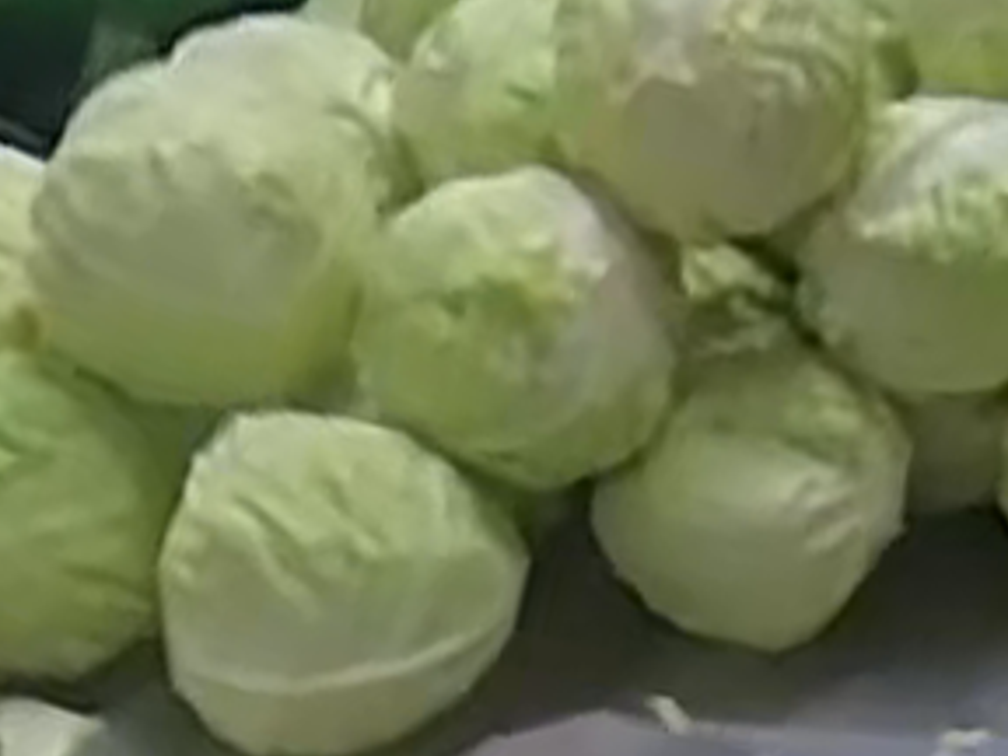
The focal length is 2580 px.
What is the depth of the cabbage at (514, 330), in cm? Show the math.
Endpoints: (352, 330), (679, 330)
Physical size ≈ 12.2 cm
Apparent size = 679 − 352 = 327 px
Depth = focal length × physical size / apparent size = 2580 × 12.2 / 327 = 96.3 cm
